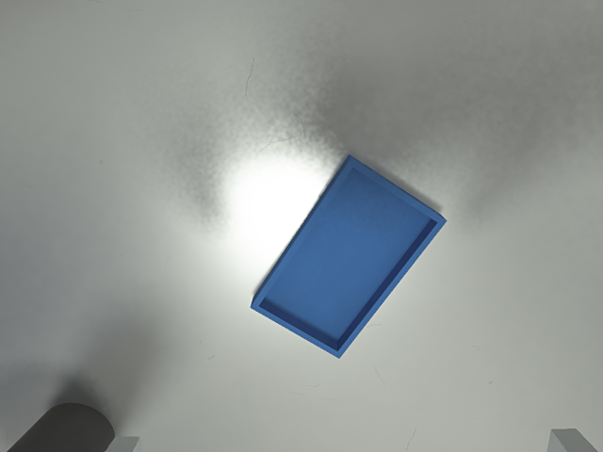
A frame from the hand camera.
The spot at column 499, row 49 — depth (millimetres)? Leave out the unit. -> 199
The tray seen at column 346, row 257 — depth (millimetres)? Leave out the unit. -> 228
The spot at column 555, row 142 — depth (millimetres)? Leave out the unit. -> 211
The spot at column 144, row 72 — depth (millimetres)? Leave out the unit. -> 206
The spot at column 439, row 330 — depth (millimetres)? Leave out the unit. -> 244
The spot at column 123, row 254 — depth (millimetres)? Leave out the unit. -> 234
